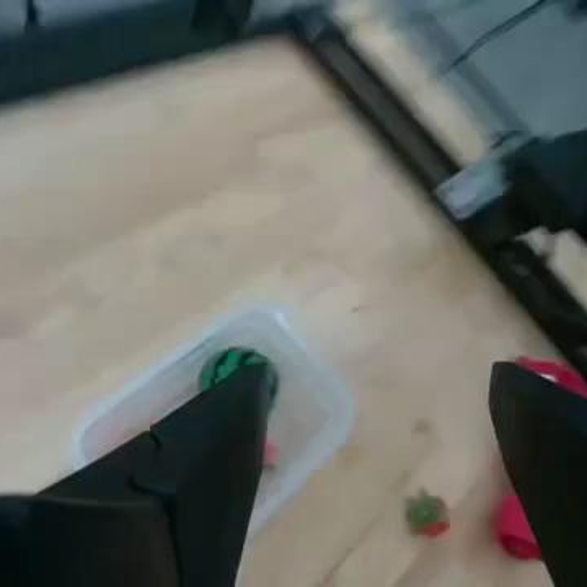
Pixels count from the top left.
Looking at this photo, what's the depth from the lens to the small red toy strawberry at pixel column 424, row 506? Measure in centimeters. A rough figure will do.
Its depth is about 45 cm.
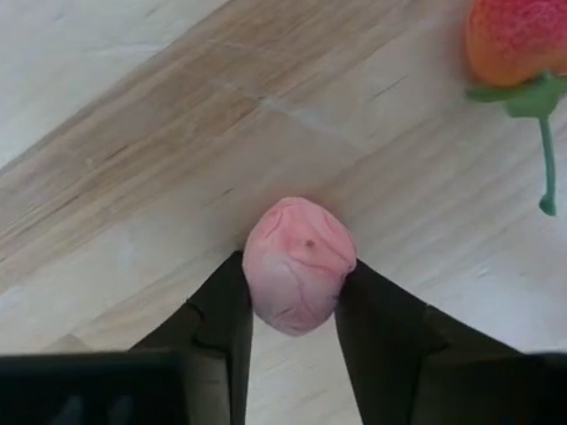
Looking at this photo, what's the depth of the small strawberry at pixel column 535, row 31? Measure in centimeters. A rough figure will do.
Its depth is about 7 cm.
